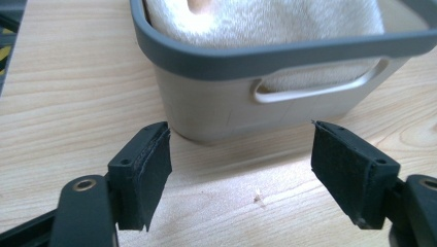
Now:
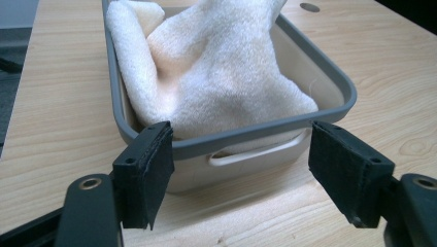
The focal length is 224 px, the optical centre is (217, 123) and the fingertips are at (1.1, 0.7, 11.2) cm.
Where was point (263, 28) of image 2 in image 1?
out of view
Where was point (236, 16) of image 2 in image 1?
out of view
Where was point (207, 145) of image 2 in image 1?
[256, 63]
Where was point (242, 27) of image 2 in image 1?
out of view
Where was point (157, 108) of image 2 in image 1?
[188, 18]
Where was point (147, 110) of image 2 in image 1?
[176, 21]
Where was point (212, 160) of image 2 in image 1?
[257, 94]
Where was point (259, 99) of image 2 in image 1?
[331, 4]
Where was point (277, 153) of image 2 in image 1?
[332, 98]
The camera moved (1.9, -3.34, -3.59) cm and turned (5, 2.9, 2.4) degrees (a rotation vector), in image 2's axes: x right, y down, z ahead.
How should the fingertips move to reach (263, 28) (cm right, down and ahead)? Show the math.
In image 1: out of view, so can't triangulate
Estimated depth ≈ 14.4 cm
Right of the camera = (x - centre x) × depth / focal length = (263 - 217) × 14.4 / 224 = 3.0 cm
Down from the camera = (y - centre y) × depth / focal length = (28 - 123) × 14.4 / 224 = -6.1 cm
From the fingertips = (right, down, depth) - fingertips = (3.0, -6.1, 14.4) - (1.1, 0.7, 11.2) = (1.9, -6.8, 3.2) cm
Would closing now pinch that exact spot? no
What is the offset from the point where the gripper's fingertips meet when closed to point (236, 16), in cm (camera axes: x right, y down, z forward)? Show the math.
In image 1: out of view, so can't triangulate
Estimated depth ≈ 14.9 cm
Right of the camera = (x - centre x) × depth / focal length = (236 - 217) × 14.9 / 224 = 1.3 cm
Down from the camera = (y - centre y) × depth / focal length = (16 - 123) × 14.9 / 224 = -7.1 cm
From the fingertips = (right, down, depth) - fingertips = (1.3, -7.1, 14.9) - (1.1, 0.7, 11.2) = (0.2, -7.8, 3.7) cm
Would closing now pinch that exact spot? no
